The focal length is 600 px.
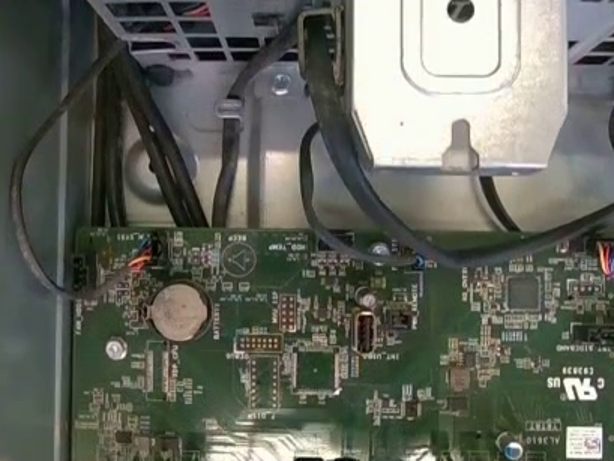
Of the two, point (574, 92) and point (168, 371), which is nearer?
point (168, 371)

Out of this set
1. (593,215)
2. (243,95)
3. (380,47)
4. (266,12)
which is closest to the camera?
(380,47)

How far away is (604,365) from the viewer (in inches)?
8.37

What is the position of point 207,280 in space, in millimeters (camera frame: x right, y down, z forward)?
(-36, 18, 214)

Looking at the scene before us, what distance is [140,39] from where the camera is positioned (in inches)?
7.96

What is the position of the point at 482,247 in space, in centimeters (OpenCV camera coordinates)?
(6.1, 0.6, 20.8)

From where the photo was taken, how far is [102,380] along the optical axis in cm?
21.2

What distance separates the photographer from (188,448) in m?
0.21

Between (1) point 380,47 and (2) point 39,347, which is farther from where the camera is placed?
(2) point 39,347

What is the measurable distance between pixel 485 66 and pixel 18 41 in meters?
0.14

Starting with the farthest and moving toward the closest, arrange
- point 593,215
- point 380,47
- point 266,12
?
point 593,215 → point 266,12 → point 380,47

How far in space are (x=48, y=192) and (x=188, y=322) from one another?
0.06 m

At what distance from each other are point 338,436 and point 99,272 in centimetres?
10.4

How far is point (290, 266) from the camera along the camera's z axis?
0.21m

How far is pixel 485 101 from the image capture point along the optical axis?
0.441 ft

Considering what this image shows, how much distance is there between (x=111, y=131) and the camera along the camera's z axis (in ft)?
0.76

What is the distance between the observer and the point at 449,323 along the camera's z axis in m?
0.21

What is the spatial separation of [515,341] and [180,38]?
0.515 ft

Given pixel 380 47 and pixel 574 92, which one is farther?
pixel 574 92

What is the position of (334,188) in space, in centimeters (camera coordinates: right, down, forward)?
(1.0, -1.6, 23.0)

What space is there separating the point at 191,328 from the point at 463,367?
0.319 feet

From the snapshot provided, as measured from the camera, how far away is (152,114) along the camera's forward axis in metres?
0.22

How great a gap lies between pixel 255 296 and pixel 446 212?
0.08 m
